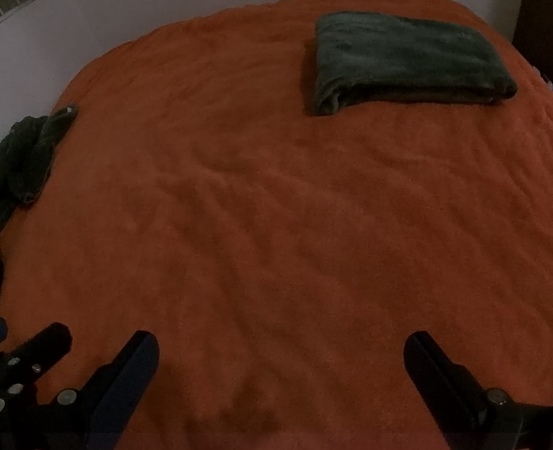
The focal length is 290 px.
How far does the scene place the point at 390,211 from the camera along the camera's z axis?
296 mm

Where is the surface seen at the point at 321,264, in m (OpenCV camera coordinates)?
(0.044, 0.038, 0.279)

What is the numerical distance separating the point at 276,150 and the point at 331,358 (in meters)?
0.255

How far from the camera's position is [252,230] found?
12.30 inches

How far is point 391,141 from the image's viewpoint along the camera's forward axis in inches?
13.84

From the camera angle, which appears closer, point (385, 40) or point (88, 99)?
point (385, 40)

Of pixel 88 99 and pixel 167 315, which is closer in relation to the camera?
pixel 167 315

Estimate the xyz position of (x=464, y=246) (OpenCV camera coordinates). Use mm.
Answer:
(200, 19, 267)

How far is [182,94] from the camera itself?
490 mm

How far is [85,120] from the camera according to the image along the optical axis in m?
0.551

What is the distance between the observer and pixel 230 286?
0.284m

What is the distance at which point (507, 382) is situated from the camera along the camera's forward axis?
0.190m

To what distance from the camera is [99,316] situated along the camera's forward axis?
29.9 cm

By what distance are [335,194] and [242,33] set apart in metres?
0.523

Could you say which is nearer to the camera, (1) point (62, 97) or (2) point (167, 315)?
(2) point (167, 315)

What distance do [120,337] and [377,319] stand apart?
271mm

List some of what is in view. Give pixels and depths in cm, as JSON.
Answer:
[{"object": "folded dark green garment", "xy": [405, 60], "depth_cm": 37.3}]

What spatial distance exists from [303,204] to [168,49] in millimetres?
616
